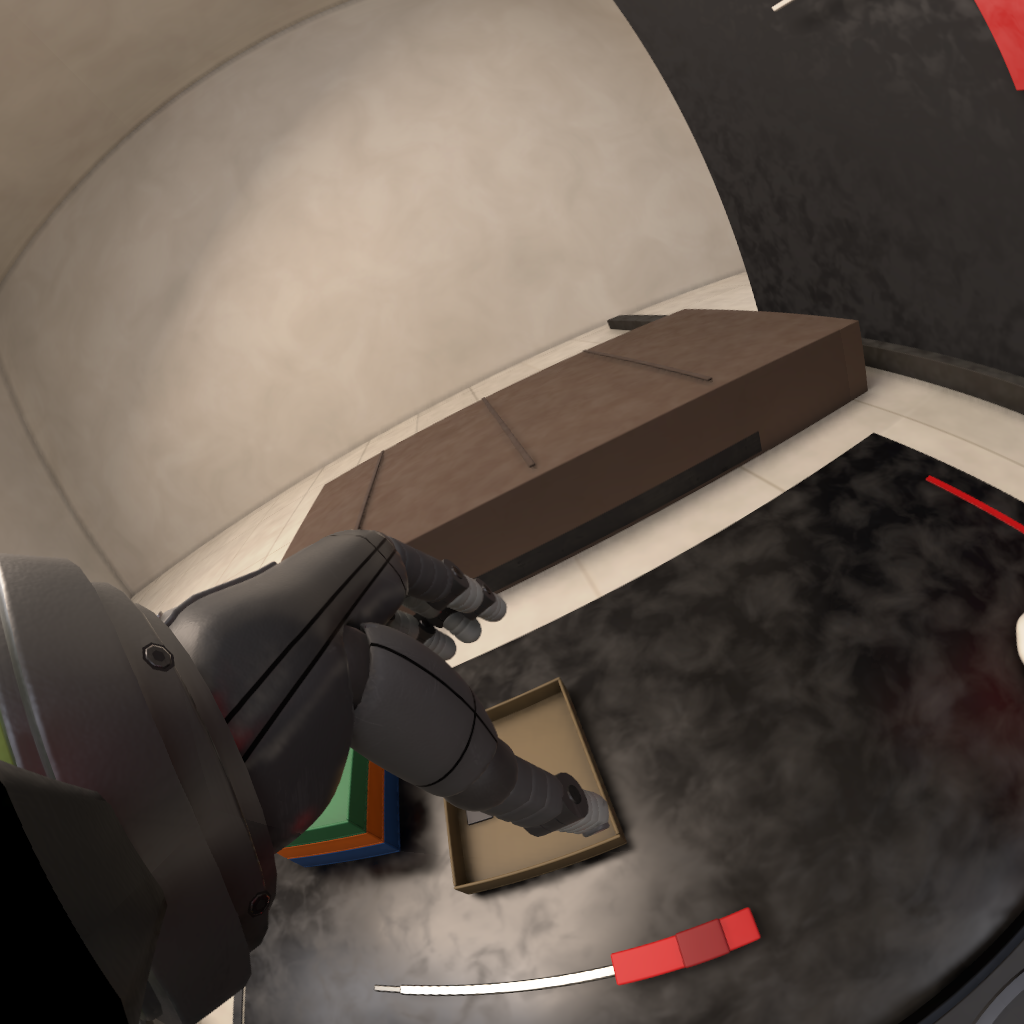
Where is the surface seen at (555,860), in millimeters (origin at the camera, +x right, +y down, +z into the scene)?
(32, 258, 254)

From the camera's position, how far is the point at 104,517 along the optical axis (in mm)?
2047

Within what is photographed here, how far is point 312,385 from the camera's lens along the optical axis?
2068 mm

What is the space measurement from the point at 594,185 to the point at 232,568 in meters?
2.522

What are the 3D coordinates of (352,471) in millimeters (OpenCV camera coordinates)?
(-423, -107, 1113)

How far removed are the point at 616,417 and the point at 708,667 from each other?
0.387m

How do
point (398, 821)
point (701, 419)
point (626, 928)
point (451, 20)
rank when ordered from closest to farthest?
point (626, 928), point (398, 821), point (701, 419), point (451, 20)

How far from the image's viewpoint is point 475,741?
0.077 meters

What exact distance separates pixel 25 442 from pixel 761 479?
3.821m

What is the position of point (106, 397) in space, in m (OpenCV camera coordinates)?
(-2.434, -0.687, 1.780)

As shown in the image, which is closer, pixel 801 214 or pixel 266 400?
pixel 801 214

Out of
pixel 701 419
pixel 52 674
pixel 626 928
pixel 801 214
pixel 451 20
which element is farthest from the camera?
pixel 451 20

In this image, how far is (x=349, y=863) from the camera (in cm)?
32.1

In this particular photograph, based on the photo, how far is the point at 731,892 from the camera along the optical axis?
0.193 metres

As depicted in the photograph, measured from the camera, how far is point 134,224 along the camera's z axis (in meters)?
1.429

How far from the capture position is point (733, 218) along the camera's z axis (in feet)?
2.846

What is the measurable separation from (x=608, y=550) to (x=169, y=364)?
2528 mm

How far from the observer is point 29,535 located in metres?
1.526

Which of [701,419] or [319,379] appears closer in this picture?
[701,419]

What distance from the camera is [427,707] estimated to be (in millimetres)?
71

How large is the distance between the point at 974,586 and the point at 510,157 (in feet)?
8.071

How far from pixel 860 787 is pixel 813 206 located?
1.009 m

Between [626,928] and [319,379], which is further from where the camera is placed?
[319,379]
